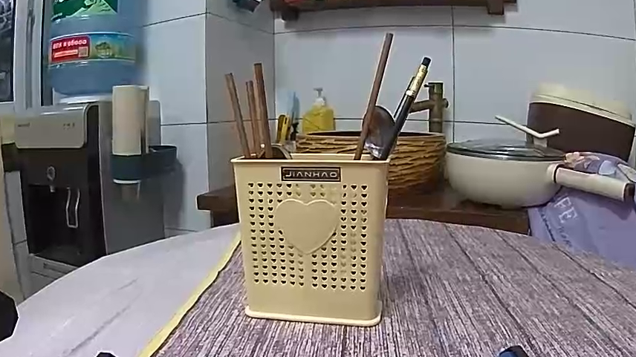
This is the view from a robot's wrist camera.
Moving the pot at 495,174 over to the utensil holder at 313,214 requires a horizontal shift in the frame to the left.
the depth move for the pot at 495,174 to reach the utensil holder at 313,214, relative to the camera, is closer
